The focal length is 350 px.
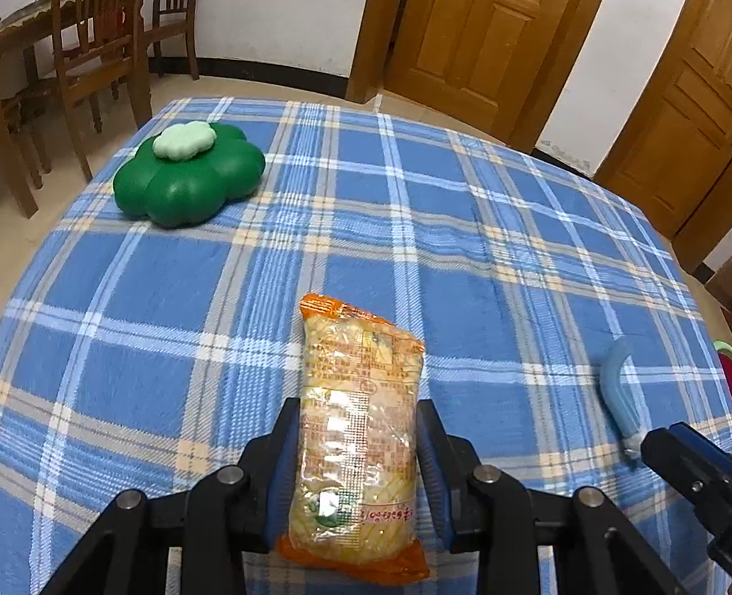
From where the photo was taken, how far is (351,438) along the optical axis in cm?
10.3

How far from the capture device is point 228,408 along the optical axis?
4.90 inches

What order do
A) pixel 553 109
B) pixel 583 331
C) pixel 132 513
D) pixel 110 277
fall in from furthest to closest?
pixel 553 109, pixel 583 331, pixel 110 277, pixel 132 513

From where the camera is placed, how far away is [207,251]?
16.9 centimetres

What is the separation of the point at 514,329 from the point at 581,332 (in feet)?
0.177

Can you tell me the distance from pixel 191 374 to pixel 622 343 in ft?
0.762

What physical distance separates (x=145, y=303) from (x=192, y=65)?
7.234 ft

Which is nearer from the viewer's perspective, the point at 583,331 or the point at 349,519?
the point at 349,519

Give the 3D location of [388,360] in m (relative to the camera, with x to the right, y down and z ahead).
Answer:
(0.008, 0.023, 0.125)

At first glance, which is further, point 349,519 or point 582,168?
point 582,168

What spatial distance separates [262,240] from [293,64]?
190.3 cm

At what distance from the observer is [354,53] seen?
1.462 m

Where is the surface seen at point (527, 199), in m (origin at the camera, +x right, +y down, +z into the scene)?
(0.136, -0.084, 0.268)

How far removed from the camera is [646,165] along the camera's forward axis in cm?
145.3

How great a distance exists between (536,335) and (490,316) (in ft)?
0.097

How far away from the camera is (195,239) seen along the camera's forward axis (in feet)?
0.563

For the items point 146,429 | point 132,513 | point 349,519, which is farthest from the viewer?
point 146,429

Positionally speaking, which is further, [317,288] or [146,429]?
[317,288]

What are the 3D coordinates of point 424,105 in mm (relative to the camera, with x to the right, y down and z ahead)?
(338, -1118, 1809)

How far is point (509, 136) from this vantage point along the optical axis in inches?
66.89

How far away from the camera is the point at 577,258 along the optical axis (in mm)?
233

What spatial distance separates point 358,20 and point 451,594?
6.242ft

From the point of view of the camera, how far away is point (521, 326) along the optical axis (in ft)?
0.584
